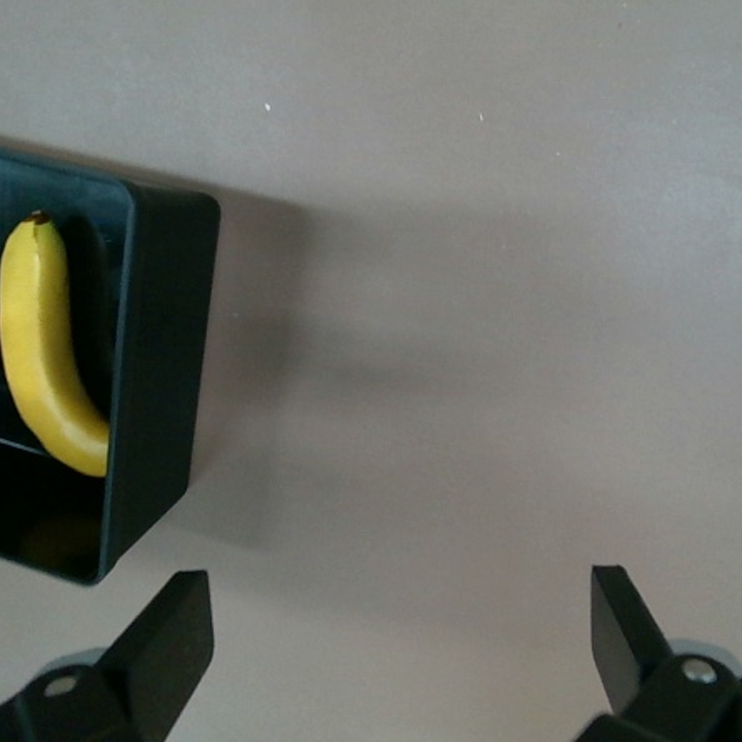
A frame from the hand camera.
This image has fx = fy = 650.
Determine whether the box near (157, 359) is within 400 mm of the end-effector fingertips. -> yep
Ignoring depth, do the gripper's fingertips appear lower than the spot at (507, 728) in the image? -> nope
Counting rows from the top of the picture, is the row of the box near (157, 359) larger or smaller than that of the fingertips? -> smaller
